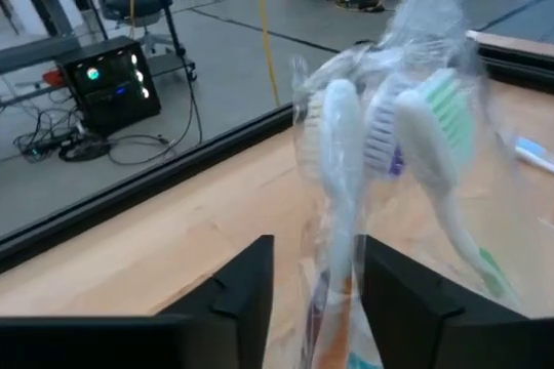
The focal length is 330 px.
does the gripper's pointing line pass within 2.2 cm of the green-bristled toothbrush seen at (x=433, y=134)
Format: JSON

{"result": false}

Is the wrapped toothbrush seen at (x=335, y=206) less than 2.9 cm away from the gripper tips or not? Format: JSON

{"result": true}

